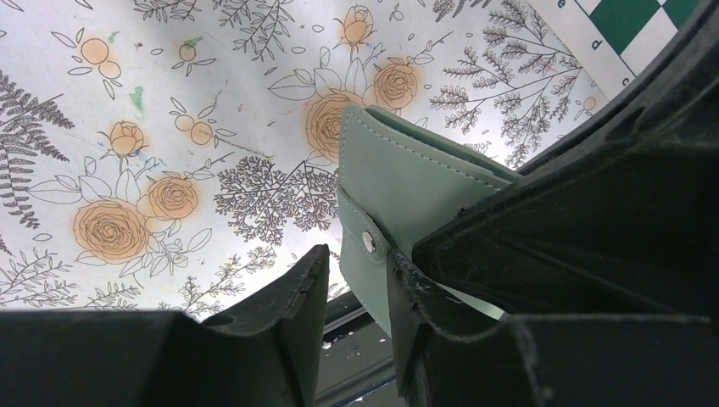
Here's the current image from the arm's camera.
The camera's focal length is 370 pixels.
Operator: Give the 3D distance separating point (x=50, y=19) and point (x=539, y=259). Measure in inches. Just the number.
Robot: 9
Operator: Next, the distance between point (x=134, y=180) and point (x=671, y=179). Measure in inches. Just the number.
Robot: 9
Operator: How far is point (x=418, y=41) from point (x=73, y=259), in inches? Just the number.
Robot: 9
